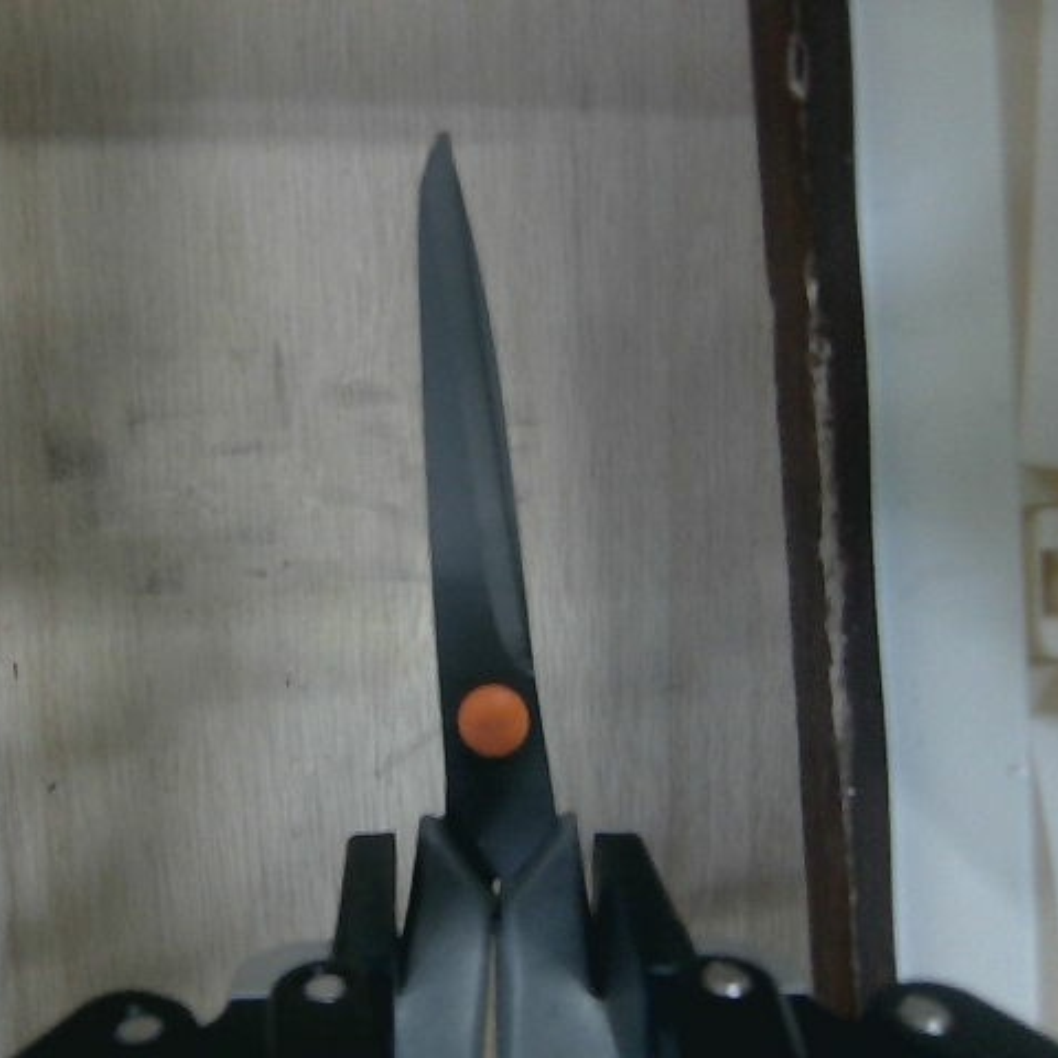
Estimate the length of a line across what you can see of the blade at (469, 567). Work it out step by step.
Physical span ≈ 10.0 cm
Endpoints: (421, 187), (508, 873)
Apparent span = √((508 - 421)² + (873 - 187)²) = 691 px
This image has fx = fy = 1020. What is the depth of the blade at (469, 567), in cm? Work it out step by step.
Distance = focal length · physical span / apparent span = 1020 · 10.0 / 691 = 14.8 cm
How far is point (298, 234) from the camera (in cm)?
23.0
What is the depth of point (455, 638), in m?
0.147
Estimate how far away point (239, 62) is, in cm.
22.6
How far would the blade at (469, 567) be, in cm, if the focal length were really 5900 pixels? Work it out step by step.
Distance = focal length · physical span / apparent span = 5900 · 10.0 / 691 = 85.4 cm
